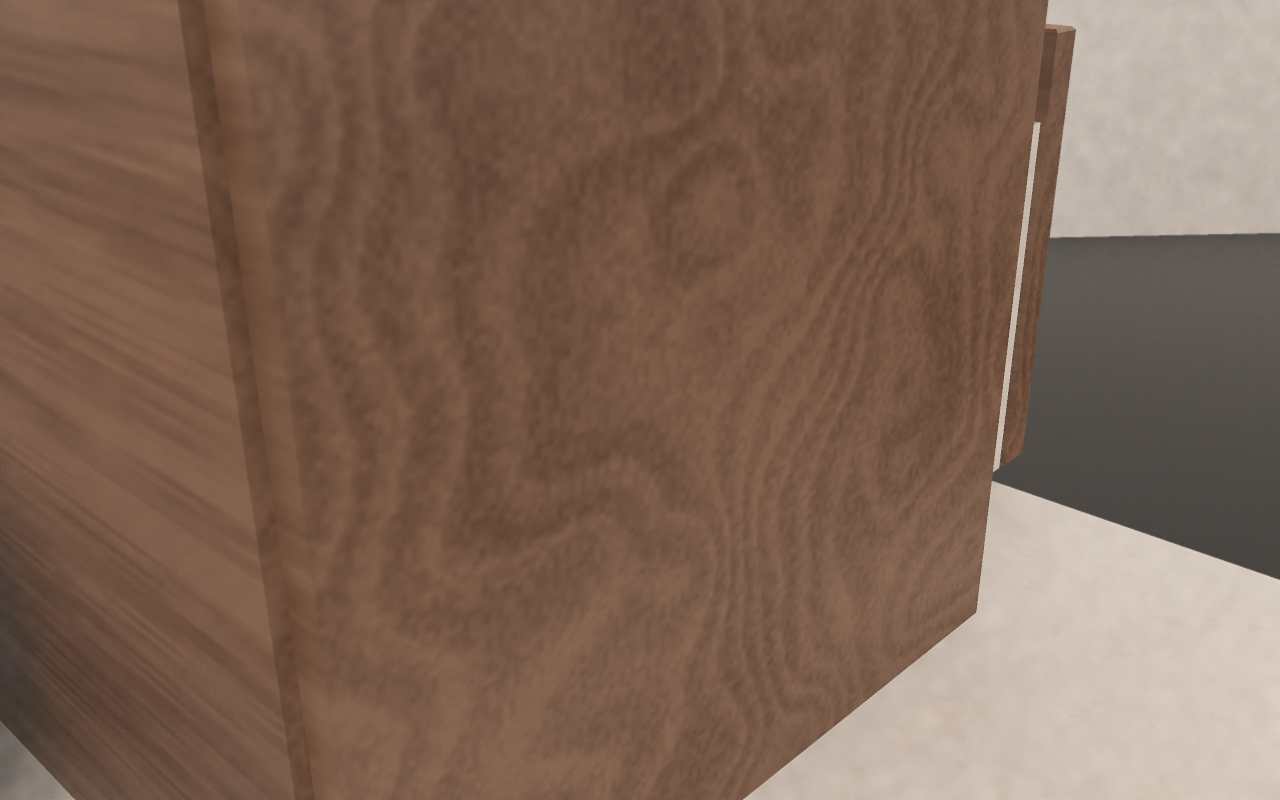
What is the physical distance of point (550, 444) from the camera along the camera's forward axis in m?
0.219

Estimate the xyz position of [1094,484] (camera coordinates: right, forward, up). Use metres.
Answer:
(0.859, 2.370, -0.160)

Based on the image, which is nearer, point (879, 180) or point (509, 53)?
point (509, 53)

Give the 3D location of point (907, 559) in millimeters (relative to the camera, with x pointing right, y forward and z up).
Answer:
(71, 333, -42)

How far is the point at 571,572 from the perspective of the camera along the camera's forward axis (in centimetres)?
23.2

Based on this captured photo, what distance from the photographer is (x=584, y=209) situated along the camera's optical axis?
20.9cm

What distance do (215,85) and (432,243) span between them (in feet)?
0.125

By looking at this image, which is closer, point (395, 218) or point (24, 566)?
point (395, 218)

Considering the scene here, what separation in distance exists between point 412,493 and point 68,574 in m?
0.102

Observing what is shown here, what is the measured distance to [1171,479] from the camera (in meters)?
2.387

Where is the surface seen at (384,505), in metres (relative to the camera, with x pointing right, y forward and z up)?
(-0.040, 0.195, -0.016)

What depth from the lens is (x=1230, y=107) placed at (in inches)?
147.75

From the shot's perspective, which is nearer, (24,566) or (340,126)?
(340,126)

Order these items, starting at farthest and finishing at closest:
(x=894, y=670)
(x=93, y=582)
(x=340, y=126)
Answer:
(x=894, y=670) > (x=93, y=582) > (x=340, y=126)

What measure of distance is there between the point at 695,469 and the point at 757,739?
85 millimetres

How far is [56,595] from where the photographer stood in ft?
0.874

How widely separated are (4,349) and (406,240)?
4.22 inches

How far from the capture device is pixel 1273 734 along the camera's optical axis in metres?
0.324

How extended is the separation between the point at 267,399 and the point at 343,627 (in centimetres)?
3.9

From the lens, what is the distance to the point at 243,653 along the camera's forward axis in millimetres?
206

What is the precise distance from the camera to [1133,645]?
0.361 metres

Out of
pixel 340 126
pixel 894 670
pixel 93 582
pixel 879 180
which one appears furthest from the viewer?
pixel 894 670
